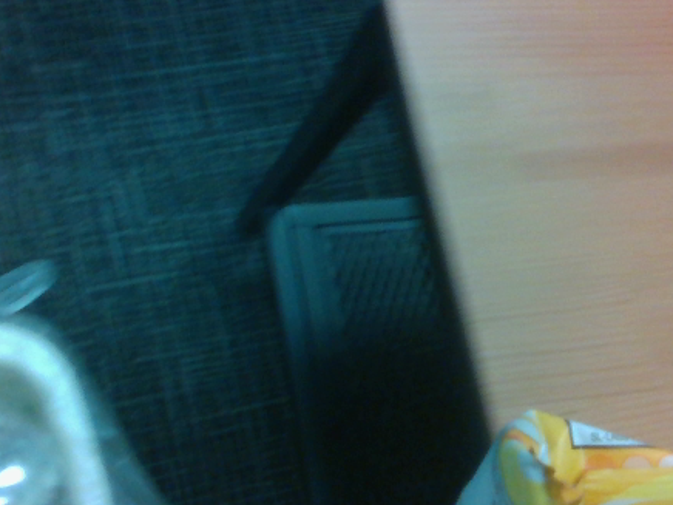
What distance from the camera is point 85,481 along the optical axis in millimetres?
381

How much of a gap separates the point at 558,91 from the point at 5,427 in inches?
11.27

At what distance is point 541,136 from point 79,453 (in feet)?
0.77

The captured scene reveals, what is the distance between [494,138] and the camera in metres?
0.40

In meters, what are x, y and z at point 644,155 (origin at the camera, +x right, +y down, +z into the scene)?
(0.132, -0.042, 0.415)

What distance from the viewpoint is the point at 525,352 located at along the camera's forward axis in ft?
1.27

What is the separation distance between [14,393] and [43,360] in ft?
0.09

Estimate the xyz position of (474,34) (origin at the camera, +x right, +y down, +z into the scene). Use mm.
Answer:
(59, -93, 404)

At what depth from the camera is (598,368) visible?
394 millimetres

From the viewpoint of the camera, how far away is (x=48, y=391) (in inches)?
15.18

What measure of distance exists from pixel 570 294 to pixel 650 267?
0.04m

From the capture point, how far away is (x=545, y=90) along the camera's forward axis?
408 mm

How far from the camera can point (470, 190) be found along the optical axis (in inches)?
15.48

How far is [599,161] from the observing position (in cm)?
40.9

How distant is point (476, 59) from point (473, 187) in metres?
0.06

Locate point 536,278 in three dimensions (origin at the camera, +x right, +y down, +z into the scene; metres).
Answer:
(0.082, 0.011, 0.393)

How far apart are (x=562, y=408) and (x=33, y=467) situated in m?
0.23

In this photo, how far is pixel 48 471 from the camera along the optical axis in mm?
420
